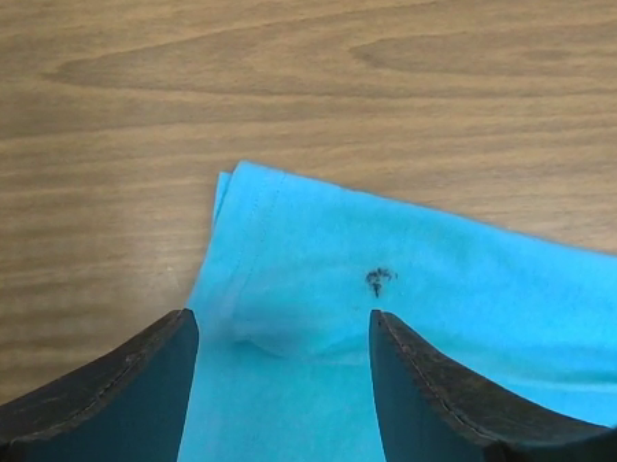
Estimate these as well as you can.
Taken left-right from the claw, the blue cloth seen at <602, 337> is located 5.0 inches right.
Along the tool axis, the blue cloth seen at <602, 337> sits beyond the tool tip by 1.1 inches.
